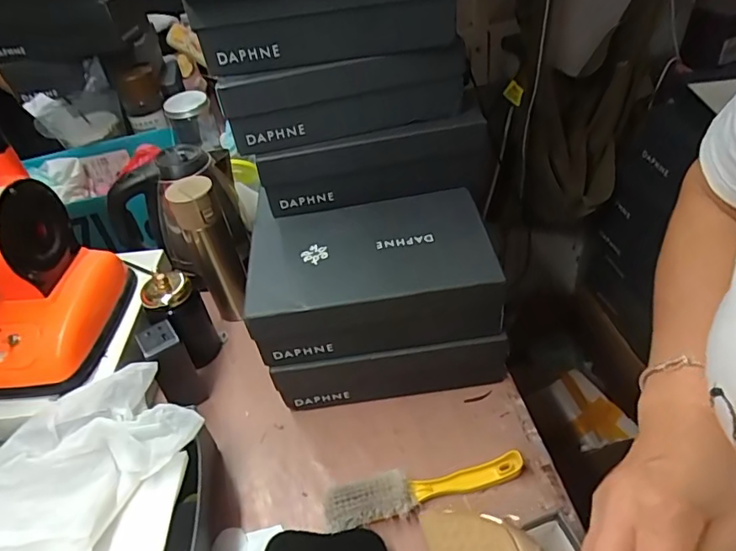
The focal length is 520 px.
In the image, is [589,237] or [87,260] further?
[589,237]

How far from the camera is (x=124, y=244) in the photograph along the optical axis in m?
0.89

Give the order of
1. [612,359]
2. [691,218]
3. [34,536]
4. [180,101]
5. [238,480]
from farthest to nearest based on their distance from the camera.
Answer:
[612,359] > [180,101] > [238,480] > [34,536] > [691,218]

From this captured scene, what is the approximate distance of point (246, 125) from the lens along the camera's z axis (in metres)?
0.63

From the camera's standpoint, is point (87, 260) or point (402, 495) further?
point (87, 260)

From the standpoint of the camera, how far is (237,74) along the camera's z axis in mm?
613

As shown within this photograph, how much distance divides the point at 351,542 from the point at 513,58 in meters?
0.74

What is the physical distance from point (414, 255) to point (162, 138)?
2.264 ft

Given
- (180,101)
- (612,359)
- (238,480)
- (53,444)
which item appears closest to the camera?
(53,444)

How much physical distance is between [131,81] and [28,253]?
573mm

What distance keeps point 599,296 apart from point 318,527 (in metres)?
0.87

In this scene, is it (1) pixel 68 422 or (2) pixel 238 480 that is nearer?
(1) pixel 68 422

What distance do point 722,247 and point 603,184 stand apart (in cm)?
61.9

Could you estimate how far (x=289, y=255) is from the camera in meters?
0.65

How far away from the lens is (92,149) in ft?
3.39

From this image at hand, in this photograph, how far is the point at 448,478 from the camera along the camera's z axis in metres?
0.61

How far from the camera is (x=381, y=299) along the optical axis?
23.06 inches

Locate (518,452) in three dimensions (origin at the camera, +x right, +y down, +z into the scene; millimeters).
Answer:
(175, 205, 605)

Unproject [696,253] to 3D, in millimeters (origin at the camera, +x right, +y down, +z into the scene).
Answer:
(236, -16, 375)

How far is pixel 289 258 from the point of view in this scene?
64.1 centimetres

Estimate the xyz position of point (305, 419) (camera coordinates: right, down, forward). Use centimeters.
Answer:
(-8.3, 19.3, 69.9)

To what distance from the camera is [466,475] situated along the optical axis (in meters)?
0.61

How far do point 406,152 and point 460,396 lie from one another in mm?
329
